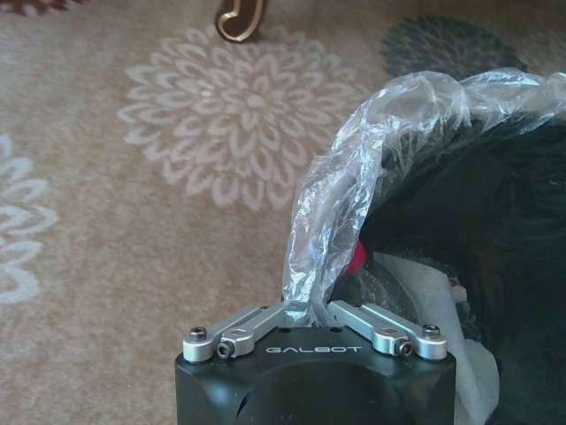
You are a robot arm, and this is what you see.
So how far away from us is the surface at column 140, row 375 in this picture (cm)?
About 40.8 cm from the camera.

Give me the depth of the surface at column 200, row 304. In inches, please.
About 18.0 in.

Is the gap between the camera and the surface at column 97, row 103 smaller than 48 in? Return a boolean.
True

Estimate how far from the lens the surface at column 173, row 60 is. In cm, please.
Somewhere near 64.3 cm.

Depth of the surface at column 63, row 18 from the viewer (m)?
The depth is 0.647 m.

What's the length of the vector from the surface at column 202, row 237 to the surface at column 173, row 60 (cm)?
Best guess: 36.2 cm.

